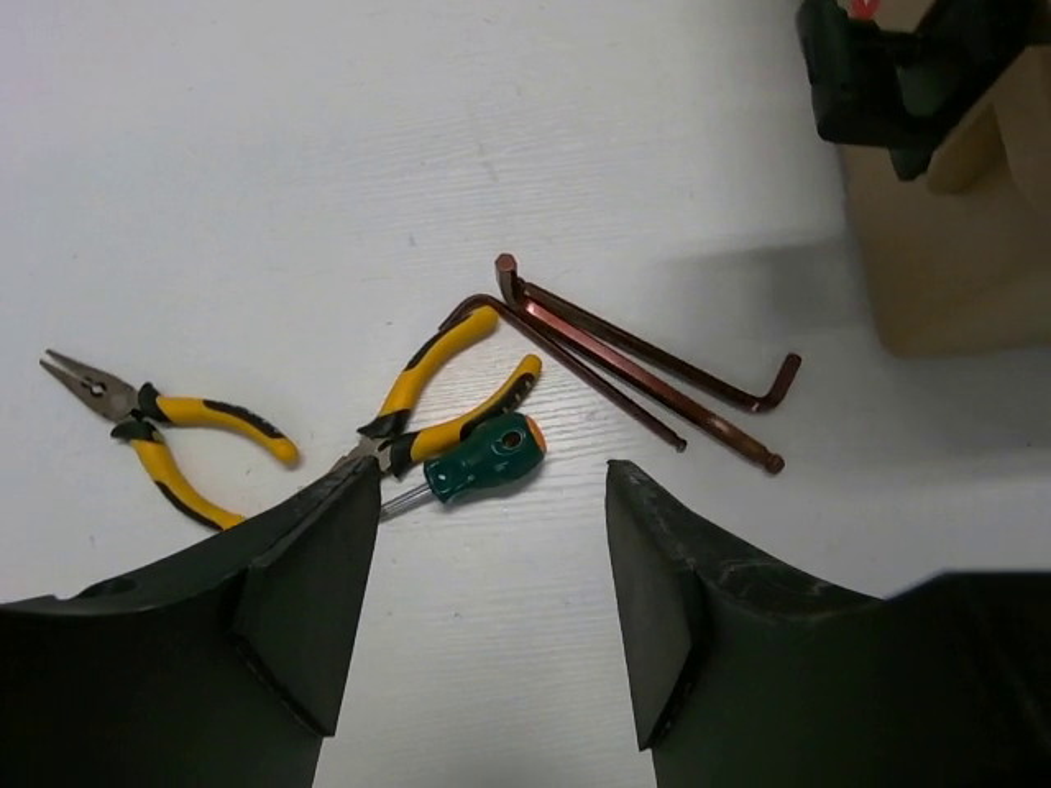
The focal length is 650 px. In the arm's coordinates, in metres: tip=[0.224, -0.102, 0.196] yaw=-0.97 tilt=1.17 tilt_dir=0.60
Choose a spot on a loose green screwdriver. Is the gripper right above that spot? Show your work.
Loose green screwdriver: pixel (485, 460)
Going straight down, the gripper lands at: (505, 535)
Gap right in the image ≈ -0.010 m
Gap up in the image ≈ 0.033 m
Image right, in the arm's axes = (cos(yaw), sin(yaw)) = (cos(-0.97), sin(-0.97)) = (0.565, -0.825)
Image up, in the arm's axes = (-sin(yaw), cos(yaw)) = (0.825, 0.565)
Move = gap right × image right + gap up × image up = -0.010 × (0.565, -0.825) + 0.033 × (0.825, 0.565) = (0.022, 0.027) m
Target = tip + move = (0.224, -0.102) + (0.022, 0.027) = (0.246, -0.075) m
Length of the move = √(0.022² + 0.027²) = 0.035 m
Lined up (within 0.02 m)? 0.035 ≥ 0.02, so no
